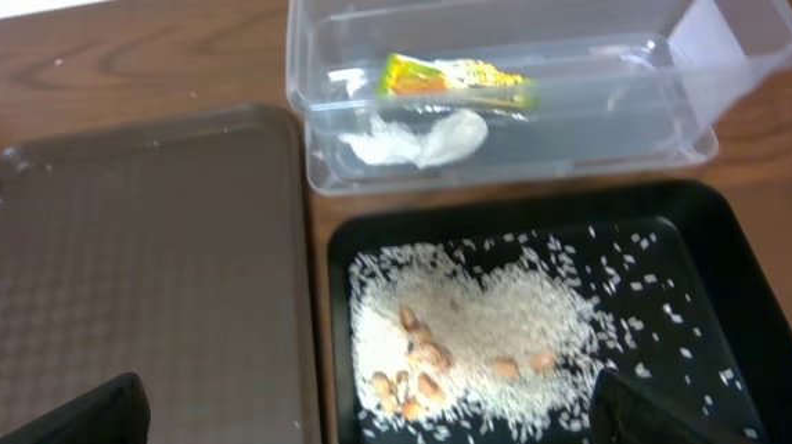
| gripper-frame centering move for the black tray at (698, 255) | 24 cm right; 7 cm down |
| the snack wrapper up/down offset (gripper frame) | 4 cm up |
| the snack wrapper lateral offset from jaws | 4 cm right |
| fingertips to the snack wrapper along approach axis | 34 cm |
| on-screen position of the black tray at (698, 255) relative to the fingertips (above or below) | above |
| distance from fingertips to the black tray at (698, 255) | 33 cm |
